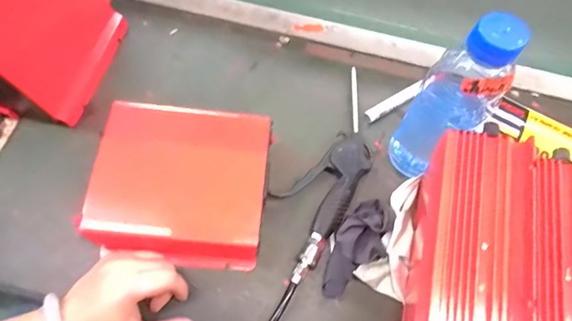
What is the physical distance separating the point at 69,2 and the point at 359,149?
0.39m

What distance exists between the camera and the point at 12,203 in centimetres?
41.4

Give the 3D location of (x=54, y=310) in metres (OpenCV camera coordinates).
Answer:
(-0.210, 0.136, 0.347)

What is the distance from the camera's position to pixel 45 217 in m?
0.41

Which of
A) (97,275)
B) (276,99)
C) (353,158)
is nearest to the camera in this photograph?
(97,275)

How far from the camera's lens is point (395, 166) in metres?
0.47

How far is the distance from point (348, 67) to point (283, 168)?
16.8 centimetres

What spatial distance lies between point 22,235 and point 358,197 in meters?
0.37

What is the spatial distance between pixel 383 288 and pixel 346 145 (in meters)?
0.17

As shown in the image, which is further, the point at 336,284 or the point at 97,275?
the point at 336,284

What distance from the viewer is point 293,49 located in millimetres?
528

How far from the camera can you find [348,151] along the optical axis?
453mm

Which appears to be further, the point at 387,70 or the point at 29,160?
the point at 387,70

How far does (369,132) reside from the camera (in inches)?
19.14

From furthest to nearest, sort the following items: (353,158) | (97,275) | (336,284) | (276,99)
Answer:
(276,99)
(353,158)
(336,284)
(97,275)

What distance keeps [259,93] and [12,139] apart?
296mm

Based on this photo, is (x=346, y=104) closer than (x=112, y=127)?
No

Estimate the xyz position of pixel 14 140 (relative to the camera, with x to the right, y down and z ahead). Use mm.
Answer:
(-314, -23, 442)

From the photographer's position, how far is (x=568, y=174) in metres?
0.32

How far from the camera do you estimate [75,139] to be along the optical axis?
0.45 metres

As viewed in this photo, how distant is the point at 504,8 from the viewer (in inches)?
38.19

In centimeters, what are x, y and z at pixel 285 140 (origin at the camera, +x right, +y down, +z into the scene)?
(-0.1, -2.6, 49.2)

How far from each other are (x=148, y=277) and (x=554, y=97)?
1.834 ft
